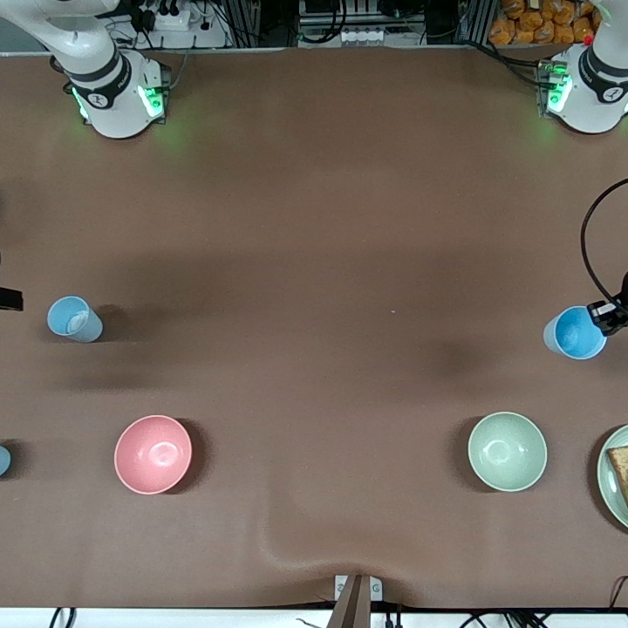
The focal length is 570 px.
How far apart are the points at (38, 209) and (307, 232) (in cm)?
57.2
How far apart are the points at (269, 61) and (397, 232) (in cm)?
53.1
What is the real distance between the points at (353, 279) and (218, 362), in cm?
30.8
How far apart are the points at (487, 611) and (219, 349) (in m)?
0.657
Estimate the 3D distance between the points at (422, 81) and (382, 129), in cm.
15.6
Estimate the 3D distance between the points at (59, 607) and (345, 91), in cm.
115.3
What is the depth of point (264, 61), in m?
1.340
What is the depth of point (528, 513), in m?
0.992
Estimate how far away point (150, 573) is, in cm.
97.3
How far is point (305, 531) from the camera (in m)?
0.984
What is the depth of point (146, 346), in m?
1.113
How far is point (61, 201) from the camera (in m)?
1.228
